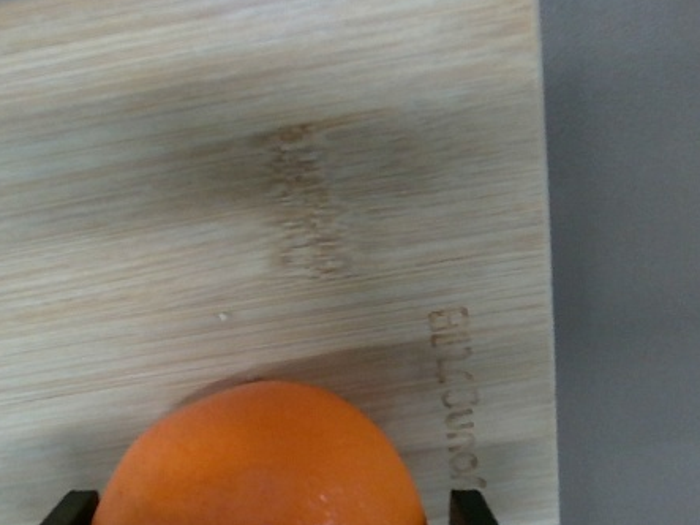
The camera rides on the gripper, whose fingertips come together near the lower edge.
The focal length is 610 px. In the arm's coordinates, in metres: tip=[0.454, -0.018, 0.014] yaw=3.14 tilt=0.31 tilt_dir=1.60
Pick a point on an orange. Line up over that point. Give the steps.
Orange: at (258, 521)
Spot straight below the gripper: (277, 491)
Gap right in the image: about 0.000 m
Gap up in the image: about 0.032 m, ignoring height (the point only appears below the landing spot because of the viewpoint)
Image right, in the arm's axes = (cos(yaw), sin(yaw)) = (cos(3.14), sin(3.14)) = (-1.000, 0.002)
Image up, in the arm's axes = (-sin(yaw), cos(yaw)) = (-0.002, -1.000)
Move = gap right * image right + gap up * image up = 0.000 * (-1.000, 0.002) + 0.032 * (-0.002, -1.000) = (0.000, -0.032) m
Target = tip + move = (0.454, -0.018) + (0.000, -0.032) = (0.454, -0.050) m
Distance to move = sqrt(0.000^2 + (-0.032)^2) = 0.032 m
Lined up already (within 0.02 m)? 0.032 >= 0.02, so no
